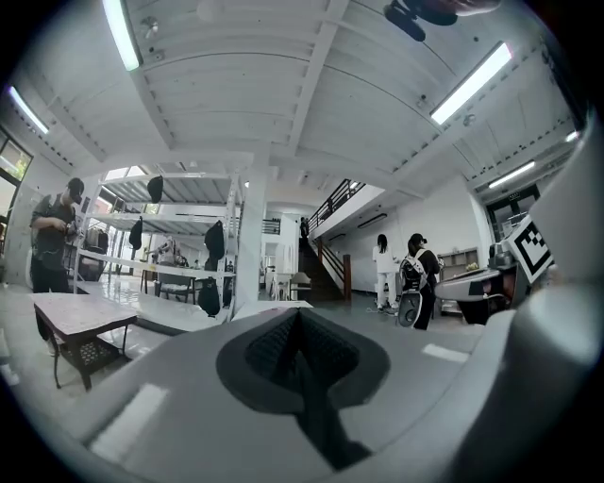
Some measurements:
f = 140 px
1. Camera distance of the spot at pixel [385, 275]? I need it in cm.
about 277.4 cm
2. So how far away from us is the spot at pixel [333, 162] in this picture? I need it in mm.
about 2089 mm
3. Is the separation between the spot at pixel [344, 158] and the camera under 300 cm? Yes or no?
yes
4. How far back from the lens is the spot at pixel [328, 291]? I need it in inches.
about 154.4 in
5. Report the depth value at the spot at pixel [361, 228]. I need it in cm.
about 487.6 cm
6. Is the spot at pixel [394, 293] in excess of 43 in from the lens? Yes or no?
yes
